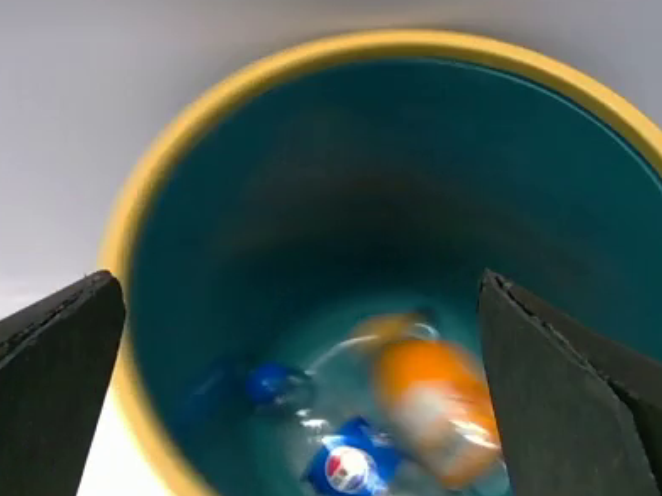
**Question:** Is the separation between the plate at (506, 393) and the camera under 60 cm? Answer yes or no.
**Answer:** no plate in view

**Question:** Give the pixel coordinates of the bin.
**Answer:** (415, 46)

